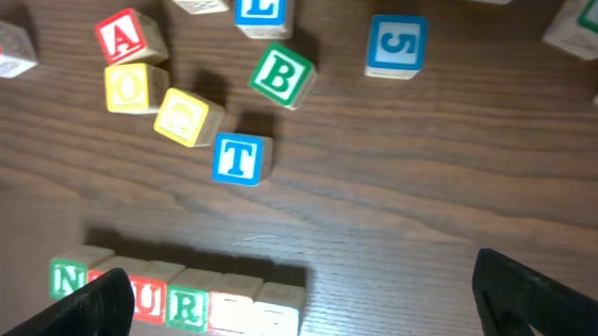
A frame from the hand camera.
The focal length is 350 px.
What's the range from the camera to the point at <460, 331> in millimeters? Roughly is fine. Digits only. Answer: 233
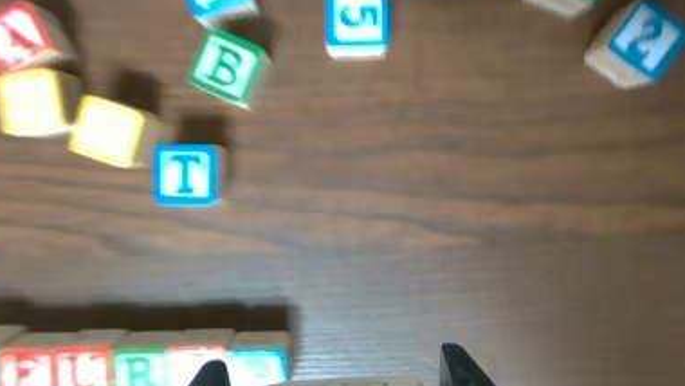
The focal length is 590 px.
What's the range from the camera to the point at <125, 318> in millimeters? Roughly is fine. Digits only. Answer: 326
